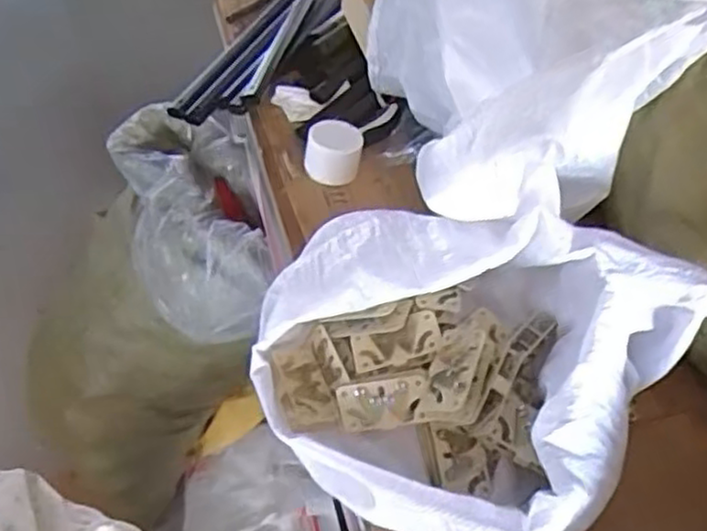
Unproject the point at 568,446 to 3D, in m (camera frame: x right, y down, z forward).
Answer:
(0.151, 0.127, 0.510)

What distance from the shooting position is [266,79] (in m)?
0.98

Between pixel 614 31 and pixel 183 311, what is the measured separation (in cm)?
87.8

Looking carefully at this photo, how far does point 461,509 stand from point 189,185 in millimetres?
877

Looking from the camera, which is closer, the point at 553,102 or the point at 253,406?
the point at 553,102

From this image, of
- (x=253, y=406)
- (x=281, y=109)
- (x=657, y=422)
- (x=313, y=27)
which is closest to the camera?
(x=657, y=422)

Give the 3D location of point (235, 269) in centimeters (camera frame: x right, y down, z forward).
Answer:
(-18.6, 0.7, 114.6)

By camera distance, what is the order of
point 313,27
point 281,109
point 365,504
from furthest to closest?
point 313,27 > point 281,109 > point 365,504

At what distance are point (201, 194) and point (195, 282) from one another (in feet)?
0.51

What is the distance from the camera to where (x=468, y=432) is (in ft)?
1.99

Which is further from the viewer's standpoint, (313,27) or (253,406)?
(253,406)

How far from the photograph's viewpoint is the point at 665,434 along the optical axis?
65.8 cm

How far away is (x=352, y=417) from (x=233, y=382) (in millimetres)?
707

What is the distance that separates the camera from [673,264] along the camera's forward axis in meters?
0.60

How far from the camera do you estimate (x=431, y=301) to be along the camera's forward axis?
653 mm

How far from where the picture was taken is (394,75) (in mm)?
908

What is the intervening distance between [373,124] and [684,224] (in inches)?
15.48

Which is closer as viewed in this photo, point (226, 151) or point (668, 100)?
point (668, 100)

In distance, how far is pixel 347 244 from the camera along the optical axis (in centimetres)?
66.6

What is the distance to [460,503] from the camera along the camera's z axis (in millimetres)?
487

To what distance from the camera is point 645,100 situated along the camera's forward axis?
0.72 m

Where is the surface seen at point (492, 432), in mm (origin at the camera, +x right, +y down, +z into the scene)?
(115, 138, 600)

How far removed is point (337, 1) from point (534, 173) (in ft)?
1.93
